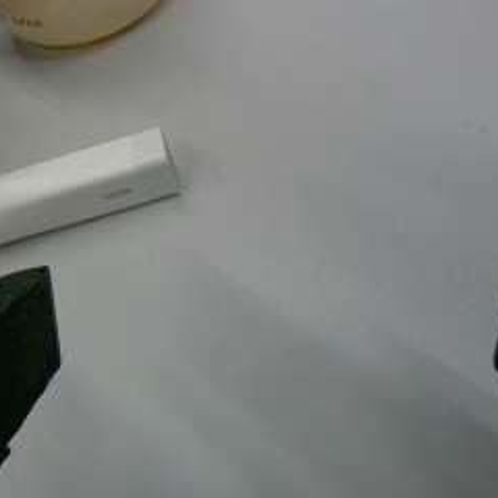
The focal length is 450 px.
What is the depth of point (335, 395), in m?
0.122
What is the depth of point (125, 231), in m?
0.166
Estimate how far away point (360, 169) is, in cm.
16.2
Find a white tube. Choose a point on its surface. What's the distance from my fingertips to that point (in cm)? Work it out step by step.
Where the fingertips would meet: pixel (269, 275), depth: about 11.2 cm
White tube: pixel (117, 175), depth: about 15.8 cm
Forward = object depth - fingertip depth = 15.8 - 11.2 = 4.6 cm
Right of the fingertips: about -5.0 cm
Down from the fingertips: about -3.2 cm
Distance = sqrt(forward^2 + right^2 + down^2) = sqrt(4.6^2 + (-5.0)^2 + (-3.2)^2) = 7.5 cm
